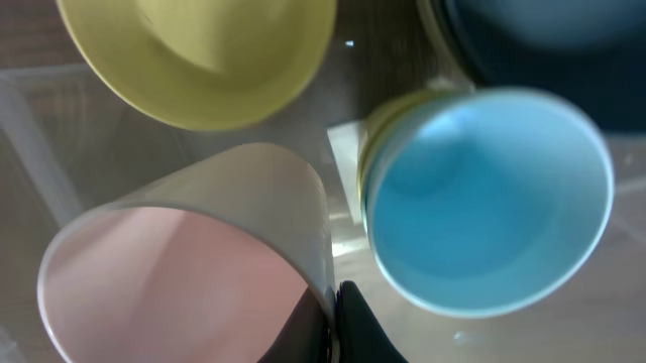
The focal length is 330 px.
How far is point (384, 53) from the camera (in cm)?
21.0
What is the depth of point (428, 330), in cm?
27.9
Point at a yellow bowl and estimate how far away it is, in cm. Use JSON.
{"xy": [207, 61], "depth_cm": 19.3}
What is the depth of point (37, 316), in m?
0.275
